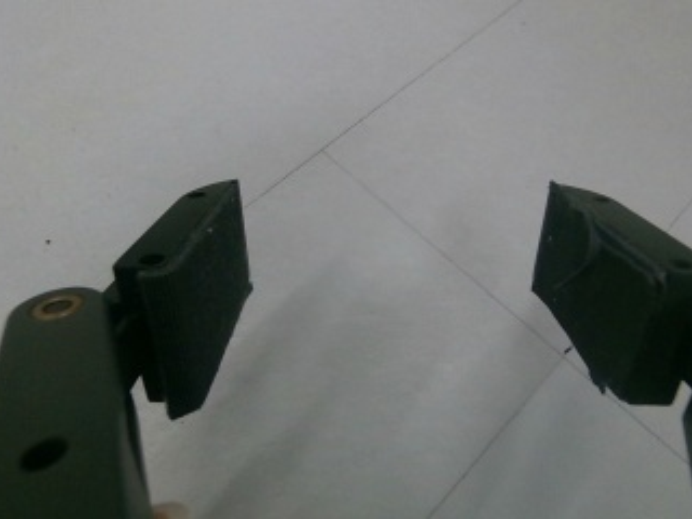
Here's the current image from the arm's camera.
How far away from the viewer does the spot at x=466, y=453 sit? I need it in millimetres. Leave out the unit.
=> 110
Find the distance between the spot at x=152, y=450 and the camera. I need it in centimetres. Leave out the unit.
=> 11.3
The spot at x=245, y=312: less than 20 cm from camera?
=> Yep.
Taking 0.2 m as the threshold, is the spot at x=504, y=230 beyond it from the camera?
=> Nope.
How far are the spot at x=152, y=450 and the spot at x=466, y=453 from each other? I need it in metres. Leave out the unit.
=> 0.075
